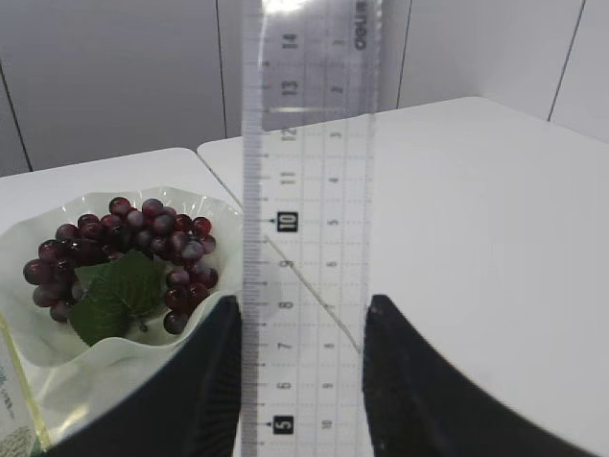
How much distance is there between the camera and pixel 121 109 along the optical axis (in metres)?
0.99

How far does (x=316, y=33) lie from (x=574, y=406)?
0.35 metres

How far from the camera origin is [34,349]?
0.32 m

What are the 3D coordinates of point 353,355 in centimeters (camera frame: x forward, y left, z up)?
(11.4, -1.2, -3.0)

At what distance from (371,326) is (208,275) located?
319 mm

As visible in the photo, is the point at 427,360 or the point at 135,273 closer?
the point at 427,360

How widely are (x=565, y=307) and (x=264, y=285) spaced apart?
404 mm

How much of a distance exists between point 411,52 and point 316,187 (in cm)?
112.8

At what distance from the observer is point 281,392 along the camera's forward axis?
11.5 cm

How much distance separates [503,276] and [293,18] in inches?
16.59

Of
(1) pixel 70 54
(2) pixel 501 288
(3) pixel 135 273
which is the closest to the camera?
(3) pixel 135 273

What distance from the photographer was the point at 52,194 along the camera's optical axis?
0.59 metres

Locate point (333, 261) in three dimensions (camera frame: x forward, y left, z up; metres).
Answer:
(0.110, -0.007, -0.008)

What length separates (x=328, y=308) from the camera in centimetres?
11.2

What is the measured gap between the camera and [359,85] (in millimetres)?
104

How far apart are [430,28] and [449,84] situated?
0.14m

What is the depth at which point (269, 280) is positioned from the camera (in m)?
0.11

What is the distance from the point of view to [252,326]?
11.2 cm

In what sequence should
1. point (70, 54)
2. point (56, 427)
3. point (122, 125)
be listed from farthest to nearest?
point (122, 125) → point (70, 54) → point (56, 427)

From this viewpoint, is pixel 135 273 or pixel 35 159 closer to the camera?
pixel 135 273

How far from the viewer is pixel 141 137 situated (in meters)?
1.04

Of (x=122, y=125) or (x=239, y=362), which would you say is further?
(x=122, y=125)

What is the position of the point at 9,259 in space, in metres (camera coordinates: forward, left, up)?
(0.394, 0.244, -0.026)
